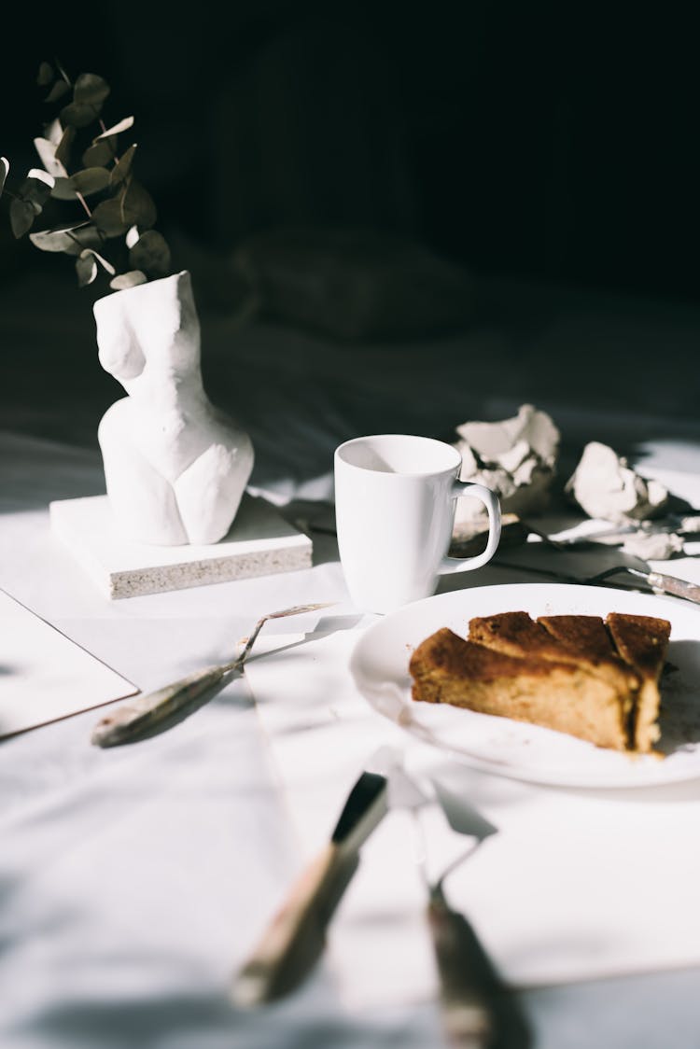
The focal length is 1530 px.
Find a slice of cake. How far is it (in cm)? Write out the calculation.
Location: (553, 673)
Opposite edges: (412, 660), (657, 683)
Span in pixels = √((657 - 412)² + (683 - 660)²) = 246 px
Physical span ≈ 11.7 cm
Depth = focal length × physical span / span in pixels = 1530 × 11.7 / 246 = 72.8 cm
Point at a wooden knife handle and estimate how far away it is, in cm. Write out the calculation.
Location: (296, 931)
Opposite edges: (247, 1005), (344, 854)
Span in pixels = √((344 - 247)² + (1005 - 854)²) = 179 px
Physical span ≈ 7.3 cm
Depth = focal length × physical span / span in pixels = 1530 × 7.3 / 179 = 62.4 cm
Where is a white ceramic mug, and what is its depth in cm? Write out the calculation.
Location: (401, 517)
Opposite edges: (397, 608), (405, 436)
Span in pixels = √((405 - 397)² + (608 - 436)²) = 172 px
Physical span ≈ 9.5 cm
Depth = focal length × physical span / span in pixels = 1530 × 9.5 / 172 = 84.5 cm
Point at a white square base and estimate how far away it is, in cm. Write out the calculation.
Location: (177, 564)
Opposite edges: (53, 532), (312, 551)
Span in pixels = √((312 - 53)² + (551 - 532)²) = 260 px
Physical span ≈ 15.6 cm
Depth = focal length × physical span / span in pixels = 1530 × 15.6 / 260 = 91.8 cm
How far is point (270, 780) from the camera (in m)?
0.722
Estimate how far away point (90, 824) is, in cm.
69.5
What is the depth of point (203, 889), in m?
0.658
